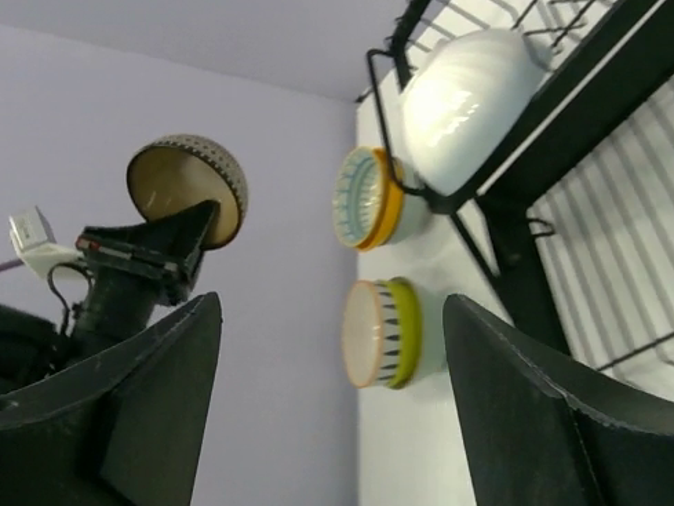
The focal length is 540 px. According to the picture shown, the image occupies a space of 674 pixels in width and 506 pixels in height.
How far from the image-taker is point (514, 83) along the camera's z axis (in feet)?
1.012

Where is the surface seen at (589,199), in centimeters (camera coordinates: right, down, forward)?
(19.9, -4.2, 42.5)

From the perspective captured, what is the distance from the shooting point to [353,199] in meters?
0.696

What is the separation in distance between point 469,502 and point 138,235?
40.6cm

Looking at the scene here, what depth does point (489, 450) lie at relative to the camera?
0.355 ft

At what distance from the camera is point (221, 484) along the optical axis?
0.742 meters

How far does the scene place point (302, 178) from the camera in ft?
2.940

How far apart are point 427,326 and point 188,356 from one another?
0.438 m

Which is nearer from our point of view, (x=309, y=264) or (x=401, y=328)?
(x=401, y=328)

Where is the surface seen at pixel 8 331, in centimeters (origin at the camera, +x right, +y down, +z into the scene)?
(-25.0, 6.0, 41.0)

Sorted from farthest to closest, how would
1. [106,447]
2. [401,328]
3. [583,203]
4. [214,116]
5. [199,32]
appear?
[214,116]
[199,32]
[401,328]
[583,203]
[106,447]

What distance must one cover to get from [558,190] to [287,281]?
0.479 metres

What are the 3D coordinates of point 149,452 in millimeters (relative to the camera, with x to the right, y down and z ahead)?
(-33, 35, 94)

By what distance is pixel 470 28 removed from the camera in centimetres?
61.5

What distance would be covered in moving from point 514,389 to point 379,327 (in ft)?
1.423

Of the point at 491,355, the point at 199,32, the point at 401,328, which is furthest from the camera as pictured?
the point at 199,32

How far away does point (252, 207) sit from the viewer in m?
0.852

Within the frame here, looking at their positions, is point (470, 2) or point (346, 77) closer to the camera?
point (470, 2)

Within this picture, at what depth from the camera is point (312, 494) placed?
0.783m

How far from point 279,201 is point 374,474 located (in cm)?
42.9

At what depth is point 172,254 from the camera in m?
0.477

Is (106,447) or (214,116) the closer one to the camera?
(106,447)

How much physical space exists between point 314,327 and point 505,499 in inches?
29.48
